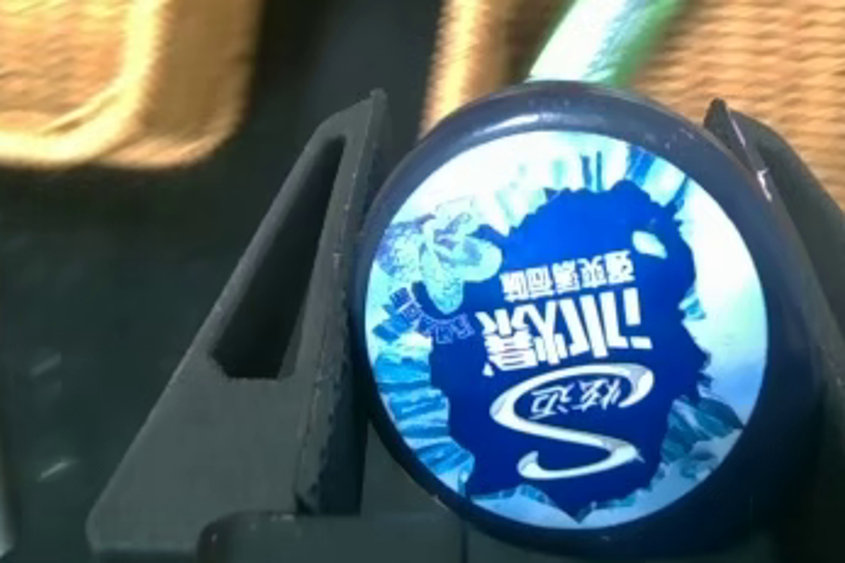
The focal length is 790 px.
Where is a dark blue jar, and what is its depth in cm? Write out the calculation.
Pixel: (590, 366)
Edge pixels: (558, 83), (607, 553)
Apparent span = √((607 − 558)² + (553 − 83)²) = 473 px
Real span ≈ 4.8 cm
Distance = focal length × real span ÷ apparent span = 790 × 4.8 ÷ 473 = 8.0 cm
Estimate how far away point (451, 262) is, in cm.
7.9
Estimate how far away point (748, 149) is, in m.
0.103
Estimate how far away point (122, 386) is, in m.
0.276
